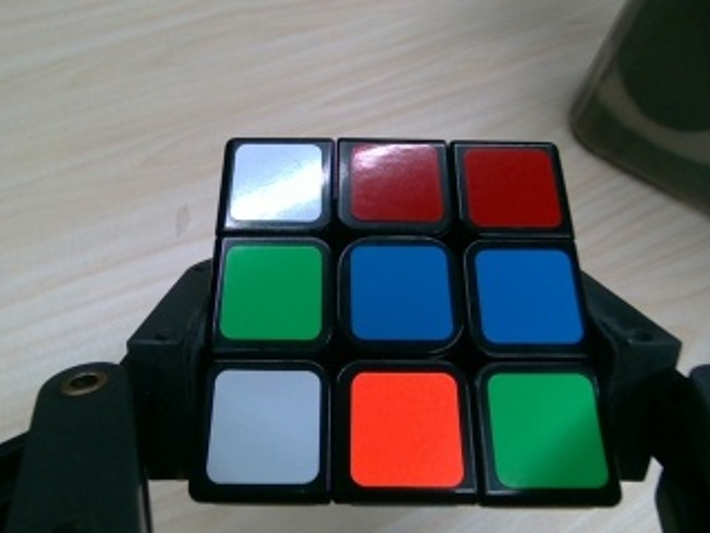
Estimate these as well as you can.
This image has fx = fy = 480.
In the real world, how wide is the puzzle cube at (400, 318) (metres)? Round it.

Somewhere near 0.06 metres.

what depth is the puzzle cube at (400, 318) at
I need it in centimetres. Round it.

About 8 centimetres.

